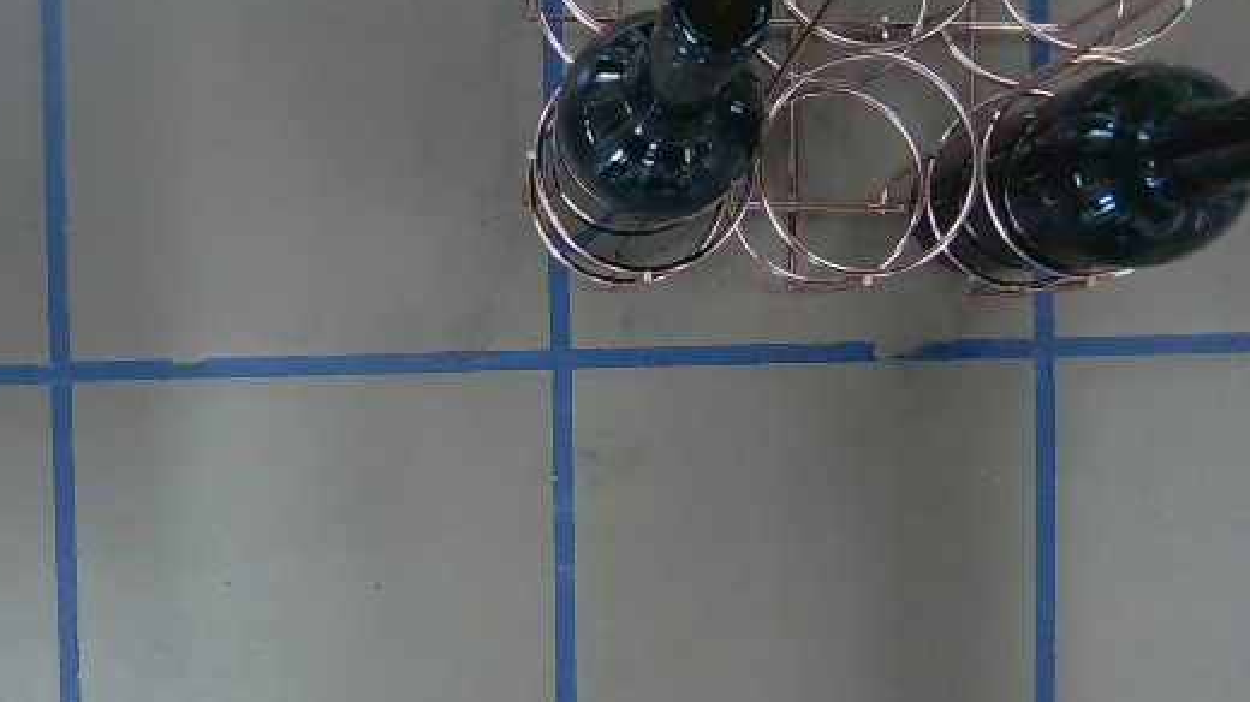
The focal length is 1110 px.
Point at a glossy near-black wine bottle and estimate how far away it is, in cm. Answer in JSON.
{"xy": [662, 94], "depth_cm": 33.9}
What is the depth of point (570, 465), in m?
0.545
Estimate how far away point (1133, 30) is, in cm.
54.0
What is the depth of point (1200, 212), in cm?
36.3
